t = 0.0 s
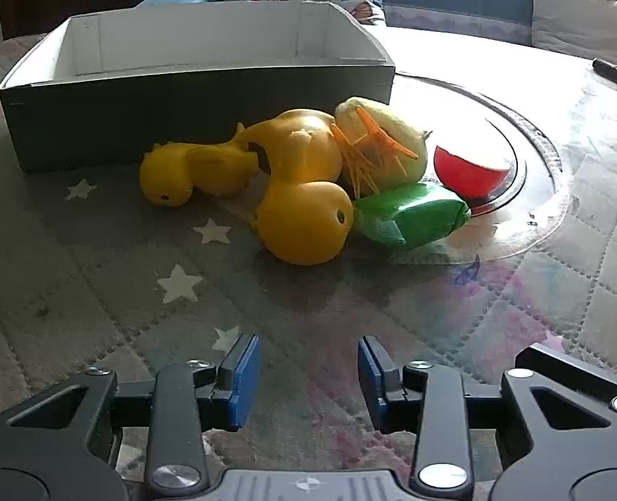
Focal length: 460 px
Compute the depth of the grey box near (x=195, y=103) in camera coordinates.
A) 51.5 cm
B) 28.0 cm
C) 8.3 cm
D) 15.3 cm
B
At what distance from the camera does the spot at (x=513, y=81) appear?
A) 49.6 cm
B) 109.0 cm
A
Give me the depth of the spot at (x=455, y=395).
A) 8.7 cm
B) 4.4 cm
A
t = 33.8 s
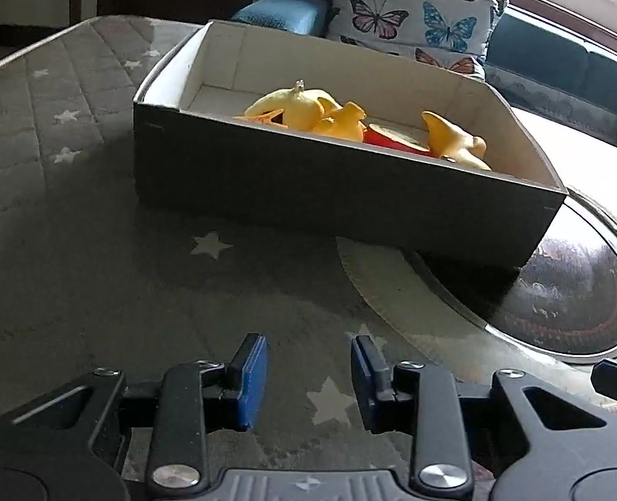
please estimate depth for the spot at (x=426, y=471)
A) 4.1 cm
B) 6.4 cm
B
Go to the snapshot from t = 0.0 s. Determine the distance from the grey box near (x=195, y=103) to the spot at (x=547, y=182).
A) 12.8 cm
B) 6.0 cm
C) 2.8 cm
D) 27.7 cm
D
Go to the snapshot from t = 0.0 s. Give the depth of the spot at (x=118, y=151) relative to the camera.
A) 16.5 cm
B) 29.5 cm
B
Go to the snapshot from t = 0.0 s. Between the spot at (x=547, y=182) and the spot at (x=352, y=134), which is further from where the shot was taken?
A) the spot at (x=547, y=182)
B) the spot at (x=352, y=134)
A
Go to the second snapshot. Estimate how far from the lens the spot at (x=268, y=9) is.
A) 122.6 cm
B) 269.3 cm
A
